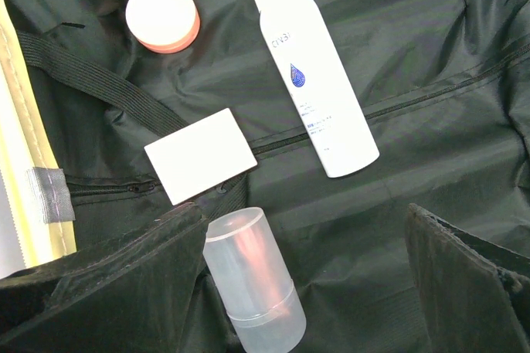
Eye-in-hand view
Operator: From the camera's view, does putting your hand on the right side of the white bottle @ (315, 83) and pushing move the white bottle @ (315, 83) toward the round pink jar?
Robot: yes
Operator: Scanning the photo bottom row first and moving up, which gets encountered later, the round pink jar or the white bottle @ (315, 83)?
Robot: the round pink jar
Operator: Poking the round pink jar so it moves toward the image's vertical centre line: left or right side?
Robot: left
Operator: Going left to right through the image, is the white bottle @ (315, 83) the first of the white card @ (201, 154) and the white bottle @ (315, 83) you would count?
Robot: no
